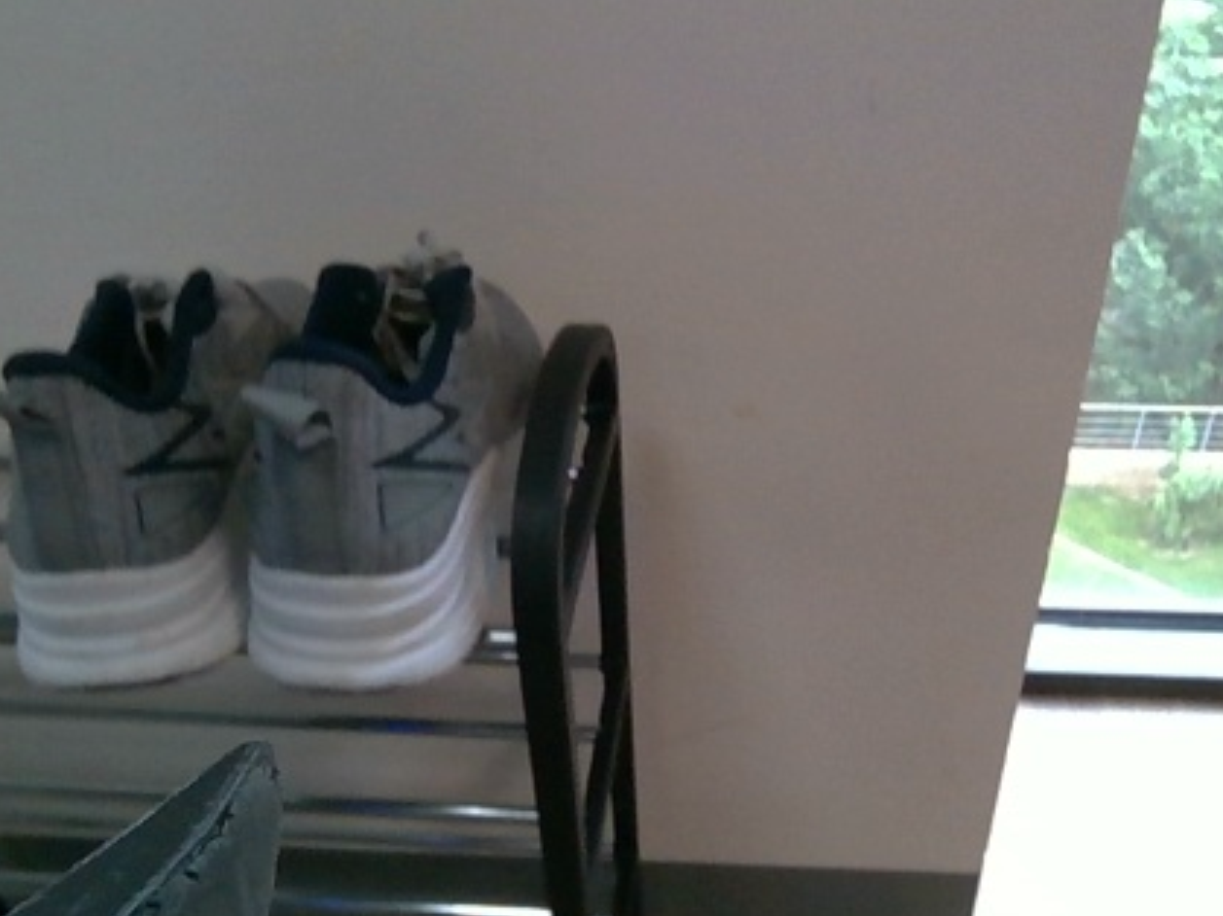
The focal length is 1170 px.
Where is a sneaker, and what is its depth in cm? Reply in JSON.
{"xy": [132, 430], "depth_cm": 36.7}
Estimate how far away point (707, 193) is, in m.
0.49
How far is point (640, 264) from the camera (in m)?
0.51
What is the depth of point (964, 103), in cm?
46.8
